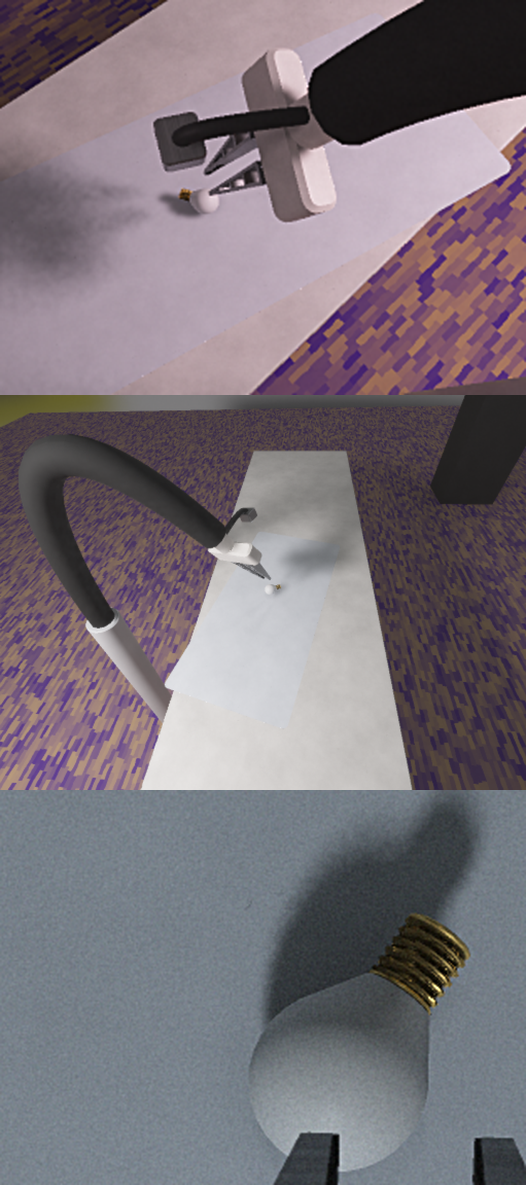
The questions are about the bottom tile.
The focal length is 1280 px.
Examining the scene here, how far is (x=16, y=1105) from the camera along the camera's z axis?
23.1 cm

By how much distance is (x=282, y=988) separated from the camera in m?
0.241

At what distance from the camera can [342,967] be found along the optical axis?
9.58 inches

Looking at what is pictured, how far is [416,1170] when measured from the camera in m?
0.244

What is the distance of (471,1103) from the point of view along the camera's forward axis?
24.6 cm
